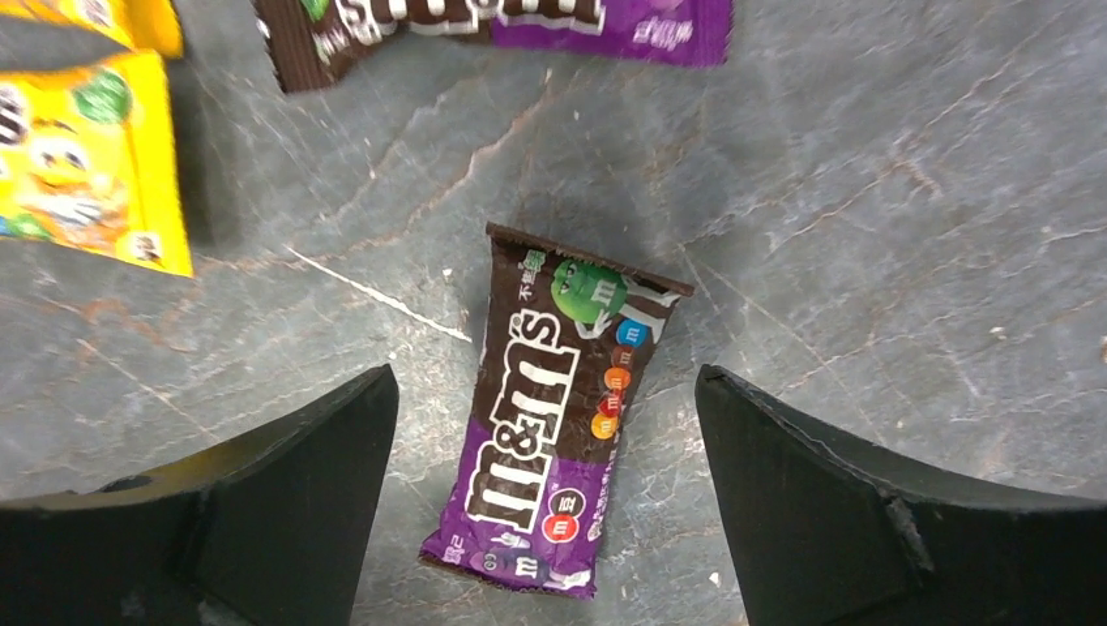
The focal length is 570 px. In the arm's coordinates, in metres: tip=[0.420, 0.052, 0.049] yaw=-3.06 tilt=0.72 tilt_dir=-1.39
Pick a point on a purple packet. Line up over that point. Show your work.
Purple packet: pixel (578, 309)
Where the gripper would land: (550, 362)
Gap right in the image ~ 0.008 m
Gap up in the image ~ 0.015 m
Image right, in the arm's axes = (cos(yaw), sin(yaw)) = (cos(-3.06), sin(-3.06)) = (-0.997, -0.082)
Image up, in the arm's axes = (-sin(yaw), cos(yaw)) = (0.082, -0.997)
Move = gap right * image right + gap up * image up = 0.008 * (-0.997, -0.082) + 0.015 * (0.082, -0.997) = (-0.007, -0.016) m
New position = tip + move = (0.420, 0.052) + (-0.007, -0.016) = (0.413, 0.036) m
Length of the move = sqrt((-0.007)**2 + (-0.016)**2) = 0.017 m
Already lined up (within 0.02 m)? 0.017 < 0.02, so yes
